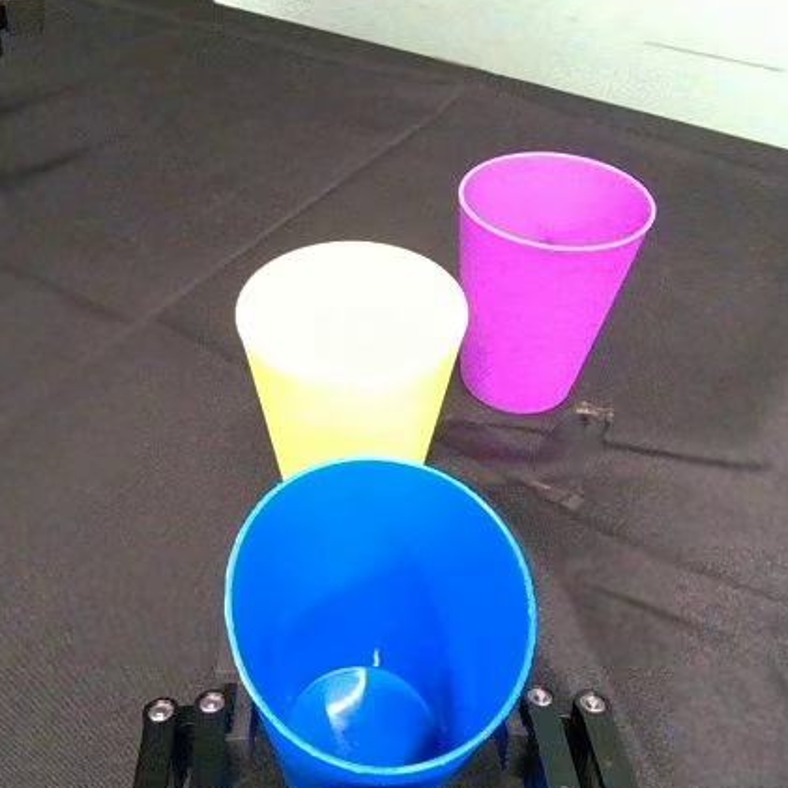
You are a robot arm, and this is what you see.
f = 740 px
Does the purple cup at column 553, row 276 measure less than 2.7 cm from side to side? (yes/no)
No
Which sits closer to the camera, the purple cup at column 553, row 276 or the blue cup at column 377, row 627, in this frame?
The blue cup sits closer.
